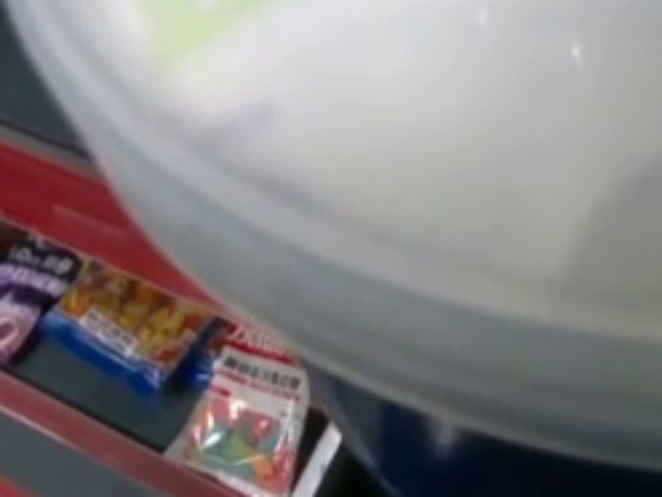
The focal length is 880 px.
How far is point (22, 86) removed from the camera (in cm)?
46.7

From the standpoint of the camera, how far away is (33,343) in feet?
3.033

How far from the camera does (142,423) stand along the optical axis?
2.732 feet

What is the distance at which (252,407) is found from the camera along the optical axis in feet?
2.572

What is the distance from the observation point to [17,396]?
0.918 m

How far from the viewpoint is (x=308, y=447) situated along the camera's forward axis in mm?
751

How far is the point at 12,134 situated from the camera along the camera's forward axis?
442mm

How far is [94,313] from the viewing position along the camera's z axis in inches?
35.32
